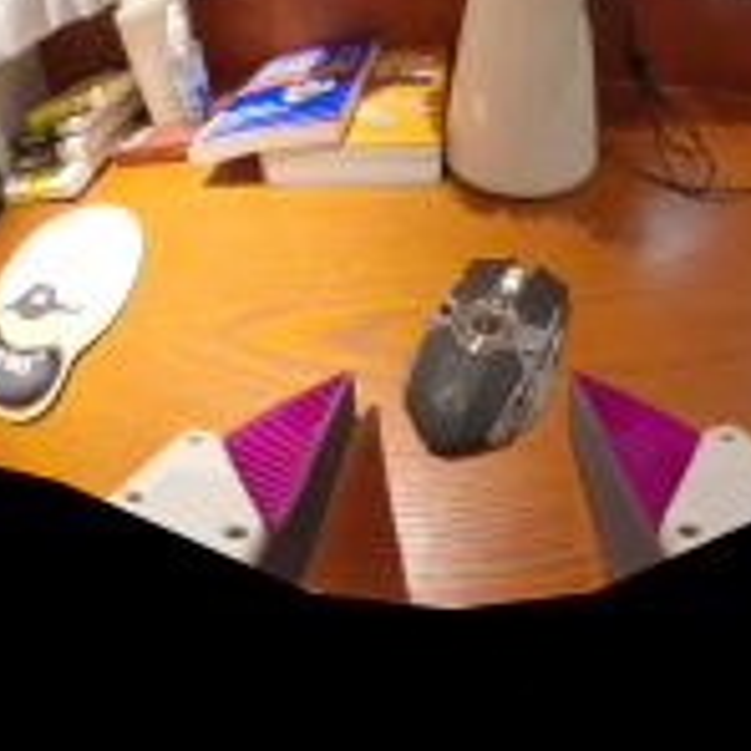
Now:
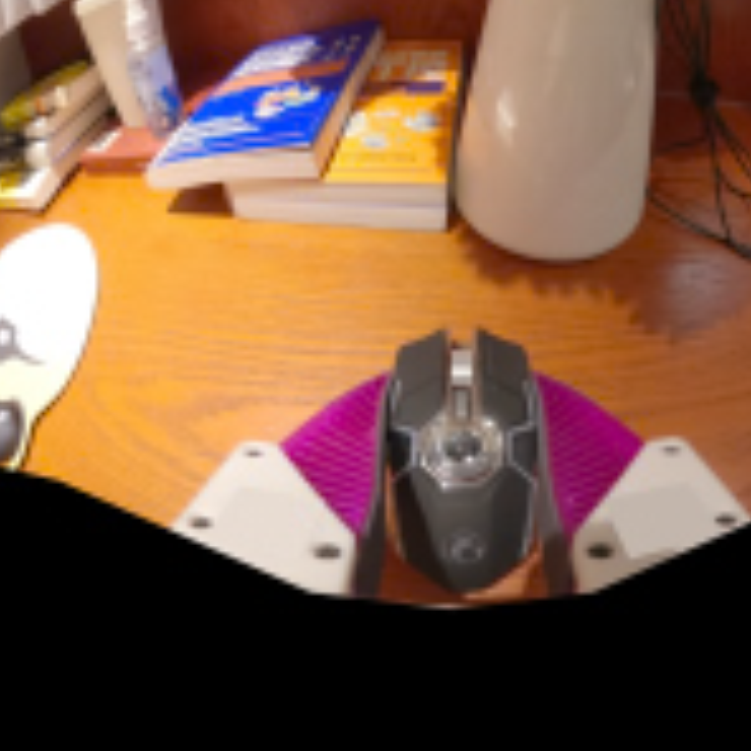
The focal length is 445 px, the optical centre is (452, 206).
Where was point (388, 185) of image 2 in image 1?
[394, 146]
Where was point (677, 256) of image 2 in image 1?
[628, 193]
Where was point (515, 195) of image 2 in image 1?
[492, 145]
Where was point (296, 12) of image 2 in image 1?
[306, 27]
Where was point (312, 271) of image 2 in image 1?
[335, 216]
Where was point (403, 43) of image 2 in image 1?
[397, 50]
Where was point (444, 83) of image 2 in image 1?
[432, 77]
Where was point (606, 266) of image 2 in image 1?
[568, 201]
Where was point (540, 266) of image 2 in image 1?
[515, 202]
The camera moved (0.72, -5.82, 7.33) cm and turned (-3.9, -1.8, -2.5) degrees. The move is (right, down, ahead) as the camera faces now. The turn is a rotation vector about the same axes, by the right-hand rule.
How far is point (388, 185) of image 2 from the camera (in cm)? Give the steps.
Same point in image 1: (394, 146)
Lens distortion: small
With the camera's turn undone = (394, 146) rotated by (3.9, 1.8, 2.5) degrees = (411, 113)
Disparity in y = 113 - 185 = -72 px
Pixels from centre = 113 - 206 = -93 px
Depth = (focal length × move down - pixels from centre × move ahead) / disparity = (445 × (-5.82) - (-93) × 7.33) / (-72) = (-2589.9 - (-681.69)) / (-72) = -1908.21 / (-72) = 26.5 cm
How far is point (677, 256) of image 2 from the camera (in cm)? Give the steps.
Same point in image 1: (628, 193)
Lens distortion: too large to triangulate
Estimated depth ≈ 26.2 cm
